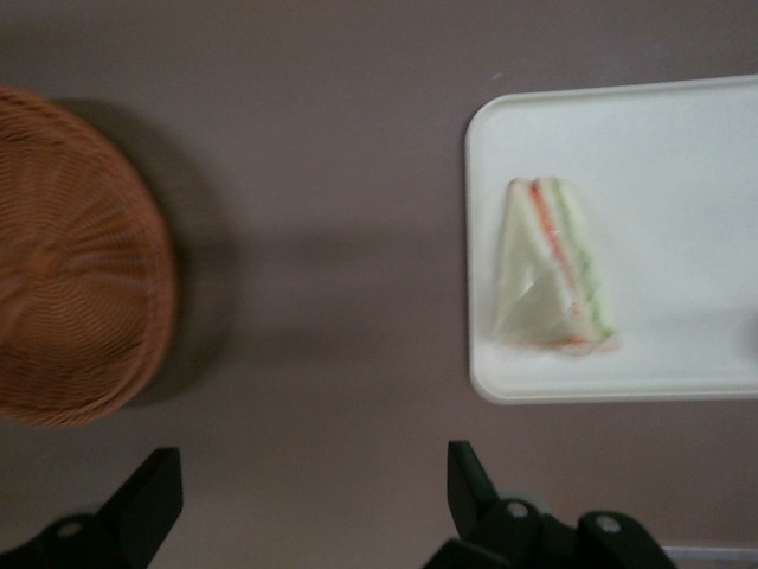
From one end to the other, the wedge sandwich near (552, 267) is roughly 150 mm.
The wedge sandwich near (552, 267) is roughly 83 mm across.
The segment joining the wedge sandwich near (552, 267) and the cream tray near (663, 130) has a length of 138 mm.
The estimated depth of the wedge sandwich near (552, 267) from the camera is 399 mm.
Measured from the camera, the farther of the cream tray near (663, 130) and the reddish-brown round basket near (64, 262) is the reddish-brown round basket.
